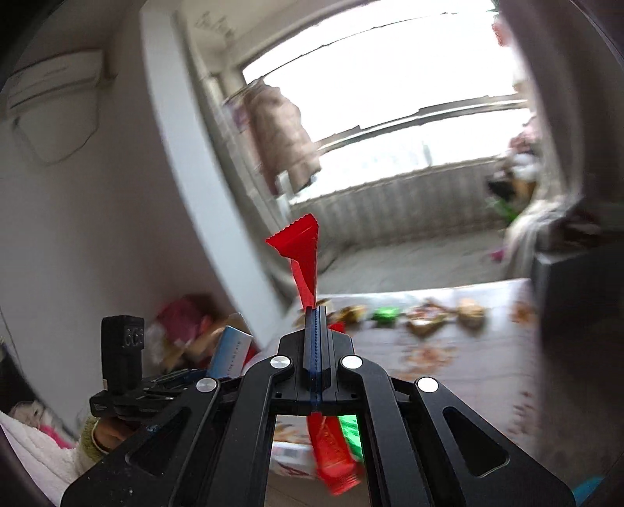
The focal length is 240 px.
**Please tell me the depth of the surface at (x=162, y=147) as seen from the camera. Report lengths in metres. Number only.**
0.827

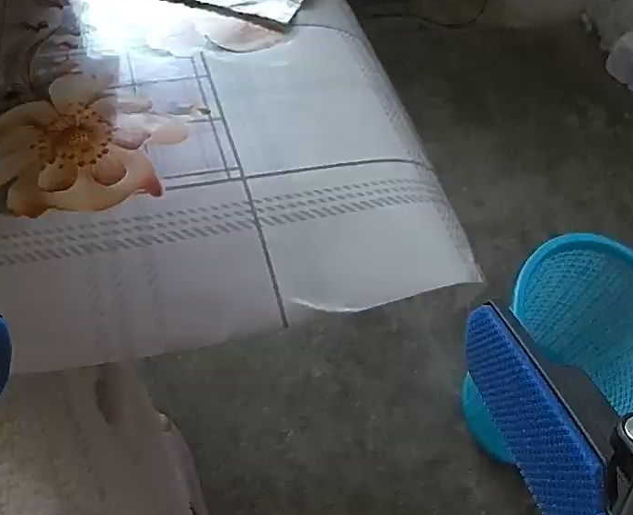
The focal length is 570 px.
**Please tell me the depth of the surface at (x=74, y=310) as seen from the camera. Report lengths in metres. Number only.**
0.180

